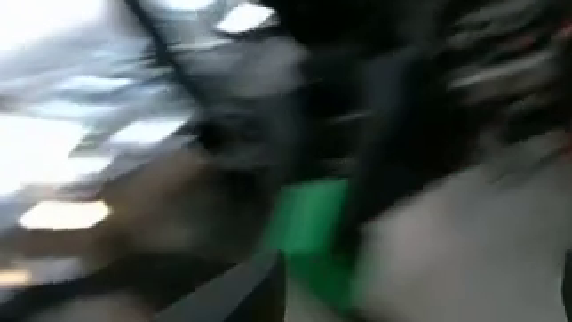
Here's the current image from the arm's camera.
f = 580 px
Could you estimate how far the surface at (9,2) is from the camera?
2986 mm.

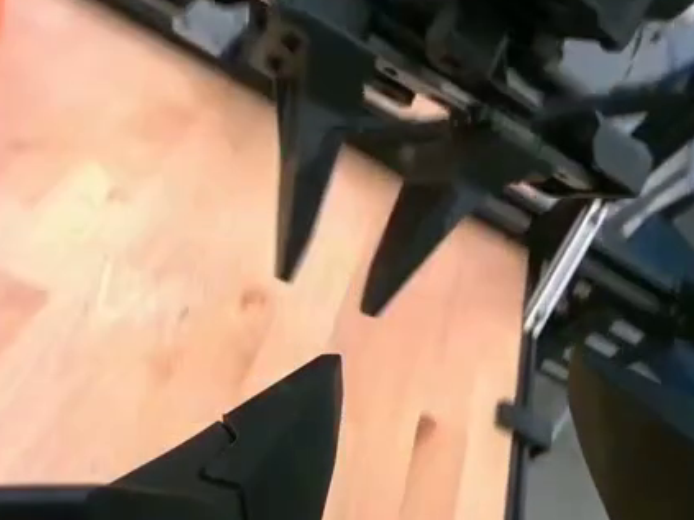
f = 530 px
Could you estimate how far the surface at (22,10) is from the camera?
496 mm.

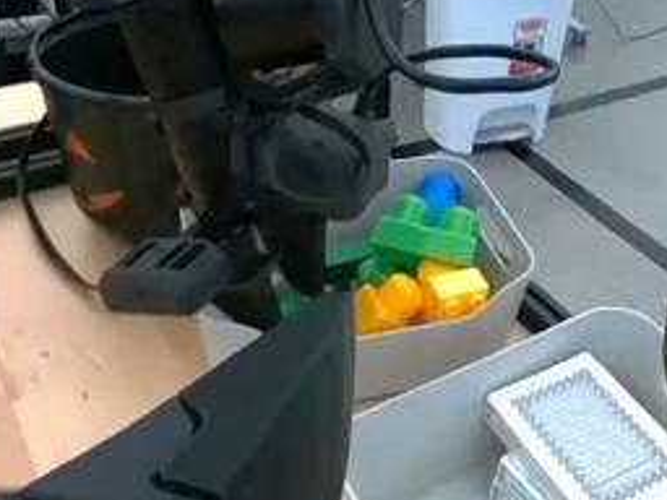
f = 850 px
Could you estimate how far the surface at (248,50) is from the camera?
372 mm.

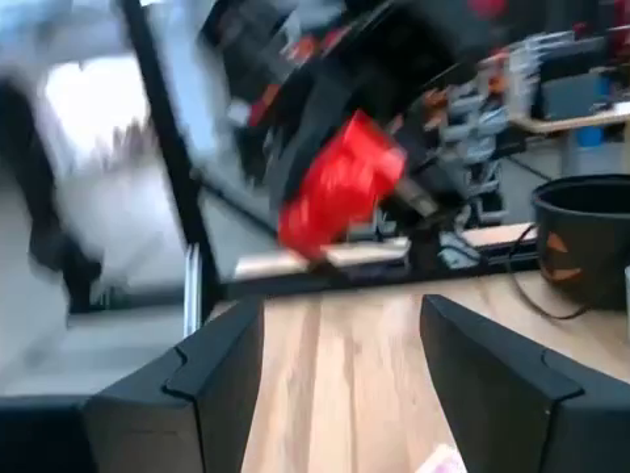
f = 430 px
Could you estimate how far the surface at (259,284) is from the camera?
734 mm.

